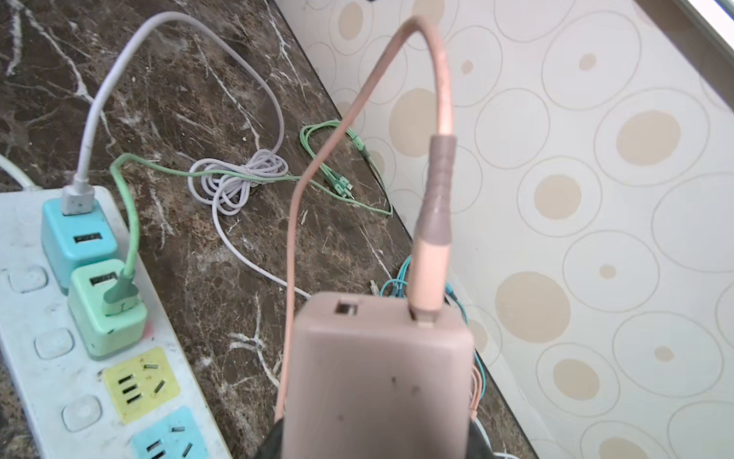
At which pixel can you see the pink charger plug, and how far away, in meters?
(376,389), 0.067 meters

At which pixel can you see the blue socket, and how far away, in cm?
[170, 443], 20.0 cm

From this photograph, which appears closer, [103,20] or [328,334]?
[328,334]

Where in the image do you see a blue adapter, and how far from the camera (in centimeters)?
[77,242], 18.9 centimeters

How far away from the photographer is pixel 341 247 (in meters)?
0.44

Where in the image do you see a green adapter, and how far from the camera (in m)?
(106, 313), 0.175 m

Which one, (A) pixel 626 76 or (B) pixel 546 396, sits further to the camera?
(B) pixel 546 396

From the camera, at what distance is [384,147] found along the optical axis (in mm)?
611

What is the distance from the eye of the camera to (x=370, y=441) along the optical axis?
0.07m

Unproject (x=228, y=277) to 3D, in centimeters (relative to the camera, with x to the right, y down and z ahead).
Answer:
(-13.2, 4.3, 31.4)

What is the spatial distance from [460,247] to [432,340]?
0.51 m

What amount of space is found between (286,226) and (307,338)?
0.34 meters

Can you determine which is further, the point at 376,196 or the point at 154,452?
the point at 376,196

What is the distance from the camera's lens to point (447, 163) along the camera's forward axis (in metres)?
0.08

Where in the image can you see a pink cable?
(437, 181)

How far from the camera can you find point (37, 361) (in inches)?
7.27

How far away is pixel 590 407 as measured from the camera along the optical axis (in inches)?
18.00

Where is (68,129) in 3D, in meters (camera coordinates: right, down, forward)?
(-0.259, -0.080, 0.292)

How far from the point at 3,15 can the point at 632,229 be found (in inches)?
27.28

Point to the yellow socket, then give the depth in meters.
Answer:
[141,384], 0.207 meters

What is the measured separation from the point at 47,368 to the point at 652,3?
2.016 ft

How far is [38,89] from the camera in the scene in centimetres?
29.4

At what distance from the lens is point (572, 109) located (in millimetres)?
430
